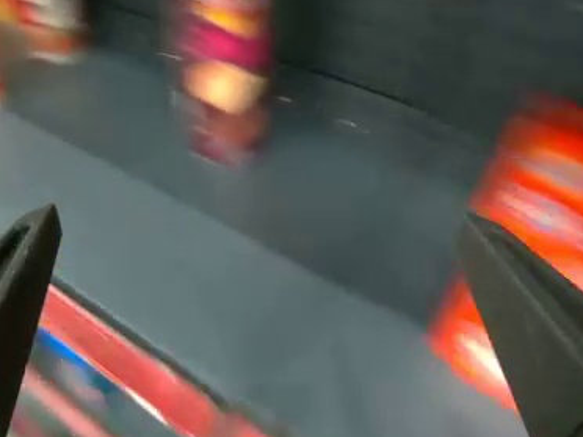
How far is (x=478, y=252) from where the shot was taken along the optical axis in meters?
0.115

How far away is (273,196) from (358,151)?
100 millimetres

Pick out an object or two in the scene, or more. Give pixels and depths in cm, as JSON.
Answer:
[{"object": "upright chip can", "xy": [224, 52], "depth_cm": 42.5}]

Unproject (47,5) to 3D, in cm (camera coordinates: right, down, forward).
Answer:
(-27.8, -24.4, 55.7)

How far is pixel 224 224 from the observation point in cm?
43.6

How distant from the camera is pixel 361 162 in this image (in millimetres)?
493

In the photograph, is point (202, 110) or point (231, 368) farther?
point (202, 110)

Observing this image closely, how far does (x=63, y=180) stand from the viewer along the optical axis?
0.466 metres

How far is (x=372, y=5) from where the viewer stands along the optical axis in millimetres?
455

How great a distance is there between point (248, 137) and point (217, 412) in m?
0.265

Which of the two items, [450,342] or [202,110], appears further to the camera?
[202,110]

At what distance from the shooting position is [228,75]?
44.1 cm

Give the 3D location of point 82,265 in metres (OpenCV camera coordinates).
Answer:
(-0.172, 0.039, 0.400)

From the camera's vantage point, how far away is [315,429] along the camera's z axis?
0.325 meters

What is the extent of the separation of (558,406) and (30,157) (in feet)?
1.681

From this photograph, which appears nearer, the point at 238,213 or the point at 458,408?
the point at 458,408

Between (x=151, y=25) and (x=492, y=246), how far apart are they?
0.570m

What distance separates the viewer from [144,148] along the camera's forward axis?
50.0 centimetres
